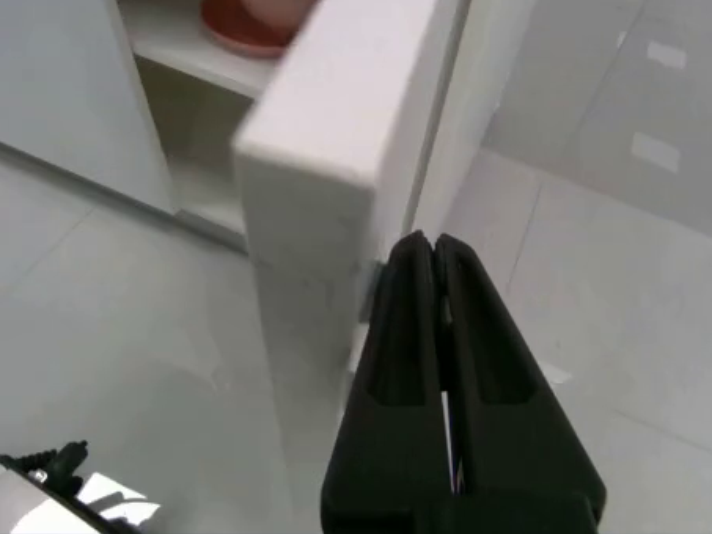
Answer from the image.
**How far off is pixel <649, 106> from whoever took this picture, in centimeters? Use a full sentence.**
Pixel <649, 106> lies at roughly 95.8 centimeters from the camera.

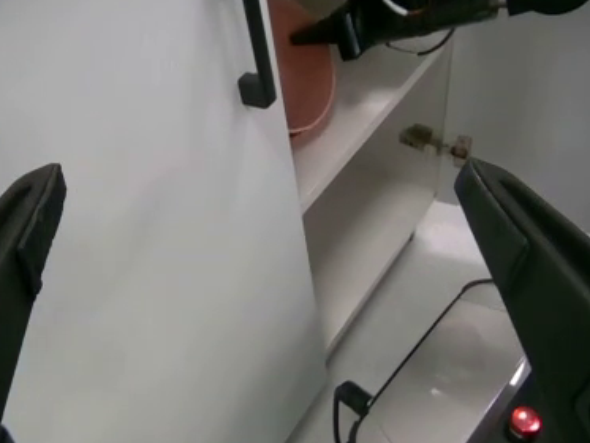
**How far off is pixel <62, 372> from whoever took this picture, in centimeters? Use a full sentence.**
Pixel <62, 372> lies at roughly 26.3 centimeters from the camera.

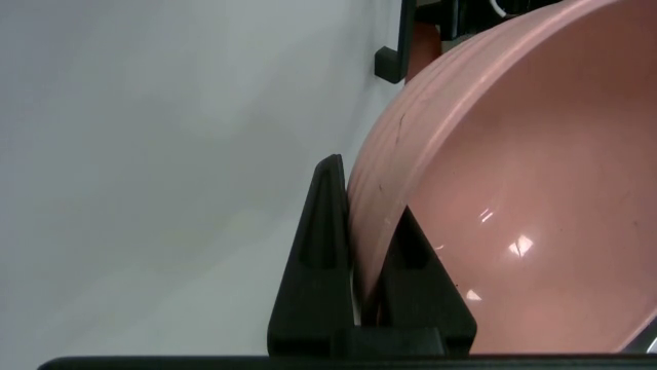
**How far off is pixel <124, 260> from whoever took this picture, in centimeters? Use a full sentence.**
Pixel <124, 260> lies at roughly 15.6 centimeters from the camera.

